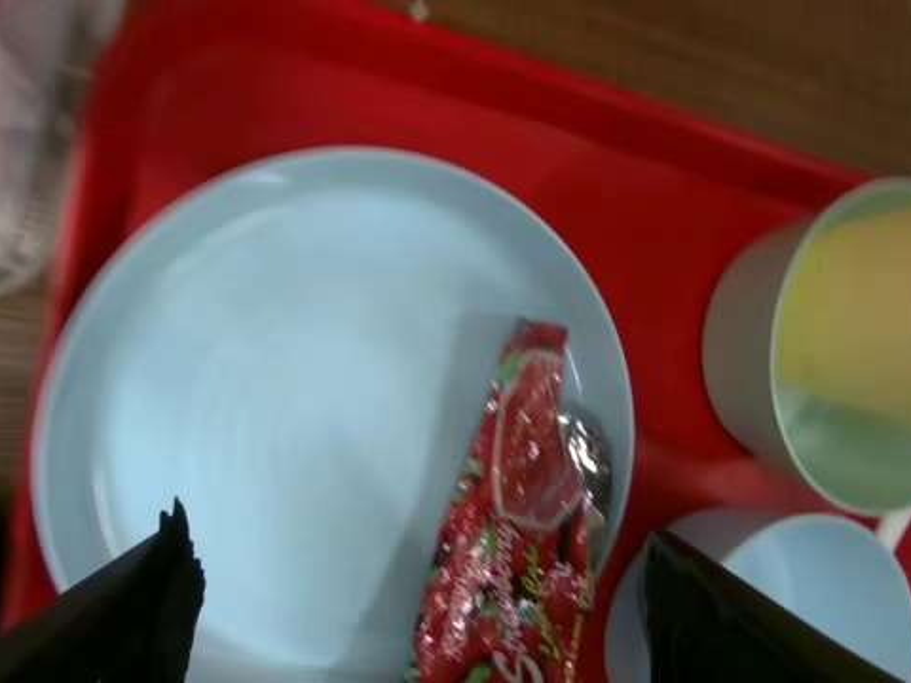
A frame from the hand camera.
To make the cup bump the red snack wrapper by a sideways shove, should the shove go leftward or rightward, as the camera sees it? leftward
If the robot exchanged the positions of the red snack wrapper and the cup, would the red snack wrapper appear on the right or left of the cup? right
